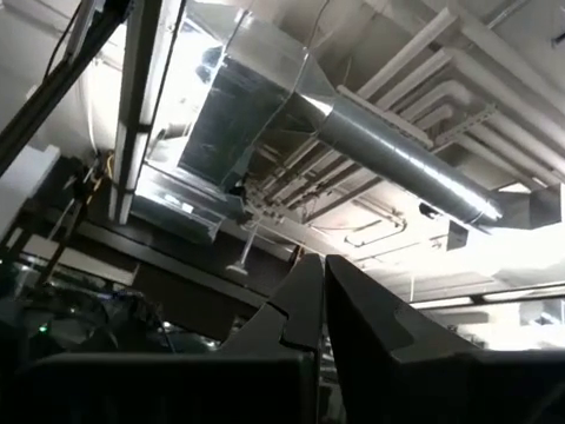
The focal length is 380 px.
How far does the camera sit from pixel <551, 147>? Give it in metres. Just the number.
2.10
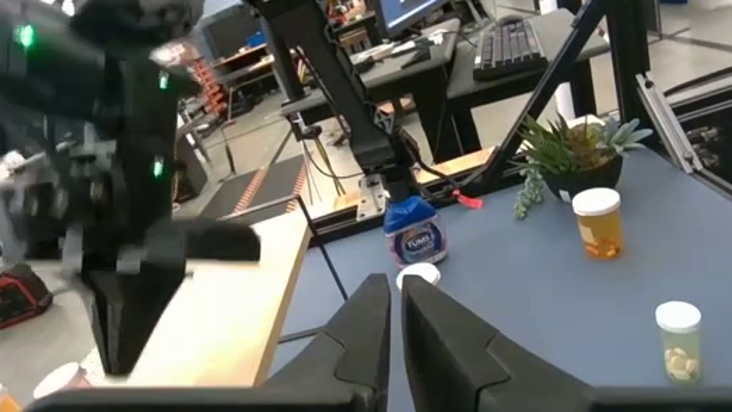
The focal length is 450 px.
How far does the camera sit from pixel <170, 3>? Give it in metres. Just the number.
0.30
